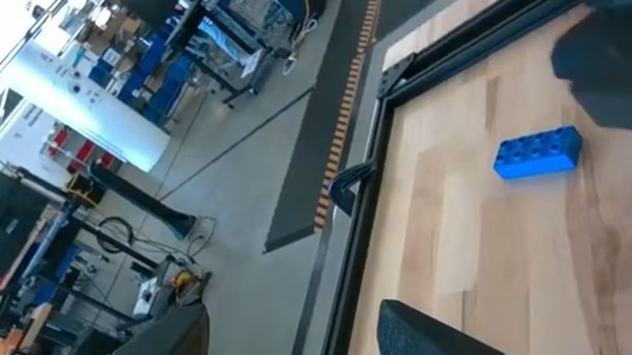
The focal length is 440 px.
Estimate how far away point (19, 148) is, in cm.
476.4
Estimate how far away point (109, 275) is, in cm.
380.1
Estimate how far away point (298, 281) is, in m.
2.106
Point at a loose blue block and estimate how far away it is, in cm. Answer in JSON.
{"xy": [537, 152], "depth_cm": 38.6}
